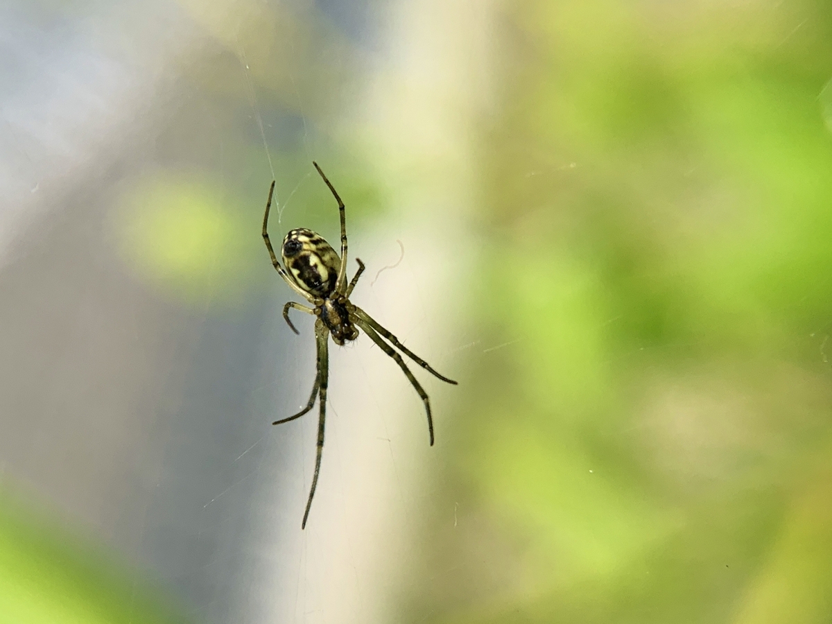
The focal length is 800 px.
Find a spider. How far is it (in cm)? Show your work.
Pixel: (333, 313)
Opposite edges: (305, 525), (313, 161)
Size in the image = √((313 - 305)² + (525 - 161)²) = 364 px
True size ≈ 1.8 cm
Depth = focal length × true size / size in the image = 800 × 1.8 / 364 = 4.0 cm
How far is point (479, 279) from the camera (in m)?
0.047
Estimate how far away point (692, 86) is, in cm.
4.3
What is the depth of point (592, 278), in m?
0.043
